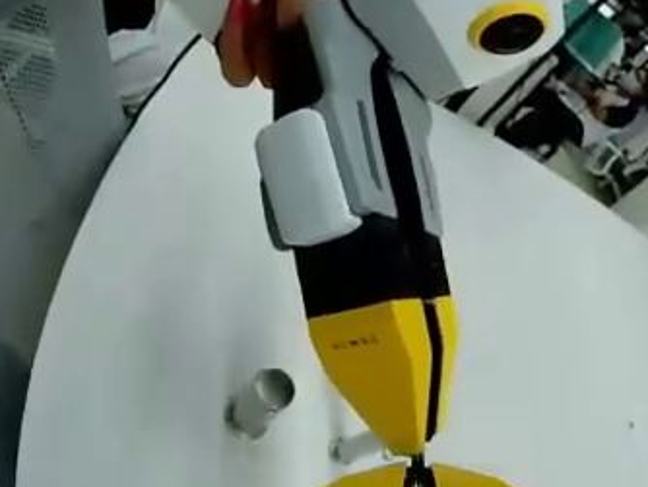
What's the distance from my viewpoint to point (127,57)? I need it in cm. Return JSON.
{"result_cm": 72.4}
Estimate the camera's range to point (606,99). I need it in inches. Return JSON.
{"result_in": 72.5}
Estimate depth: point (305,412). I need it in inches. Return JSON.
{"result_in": 9.4}
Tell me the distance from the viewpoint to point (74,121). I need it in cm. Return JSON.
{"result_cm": 25.1}
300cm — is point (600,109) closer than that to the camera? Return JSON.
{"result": true}
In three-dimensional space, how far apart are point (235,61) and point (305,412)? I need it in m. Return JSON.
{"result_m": 0.197}
